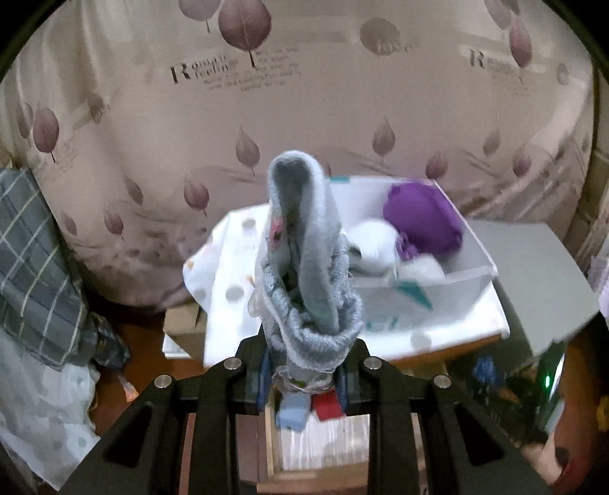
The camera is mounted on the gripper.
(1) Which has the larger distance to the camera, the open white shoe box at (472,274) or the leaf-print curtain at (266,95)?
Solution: The leaf-print curtain is further.
